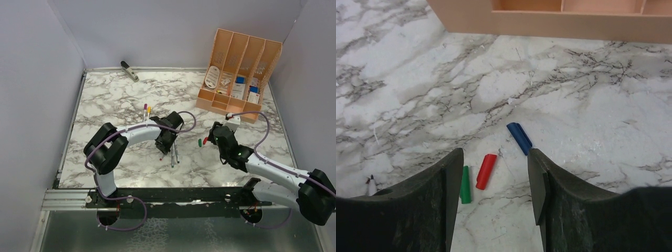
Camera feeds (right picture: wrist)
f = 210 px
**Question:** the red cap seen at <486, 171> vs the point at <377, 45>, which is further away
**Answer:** the point at <377, 45>

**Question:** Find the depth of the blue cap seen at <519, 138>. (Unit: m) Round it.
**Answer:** 0.23 meters

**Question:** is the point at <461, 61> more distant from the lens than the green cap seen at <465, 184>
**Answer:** yes

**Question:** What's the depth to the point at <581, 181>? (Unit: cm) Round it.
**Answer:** 9 centimeters

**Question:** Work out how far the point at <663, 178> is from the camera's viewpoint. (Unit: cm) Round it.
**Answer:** 21 centimeters

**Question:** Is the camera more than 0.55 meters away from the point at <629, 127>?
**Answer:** no

